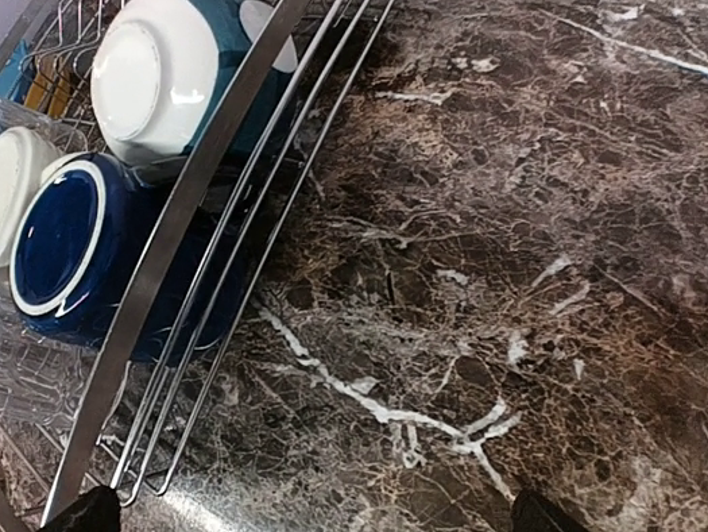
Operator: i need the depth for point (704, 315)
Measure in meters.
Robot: Roughly 0.176 m.
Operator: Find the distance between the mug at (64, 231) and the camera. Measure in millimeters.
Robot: Approximately 167 mm.
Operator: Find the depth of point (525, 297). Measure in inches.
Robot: Approximately 8.2 in.
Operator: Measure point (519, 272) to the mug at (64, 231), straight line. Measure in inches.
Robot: Roughly 8.1 in in a straight line.
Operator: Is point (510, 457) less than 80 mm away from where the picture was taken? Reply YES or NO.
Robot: NO
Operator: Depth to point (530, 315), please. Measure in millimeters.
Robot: About 205 mm from the camera.
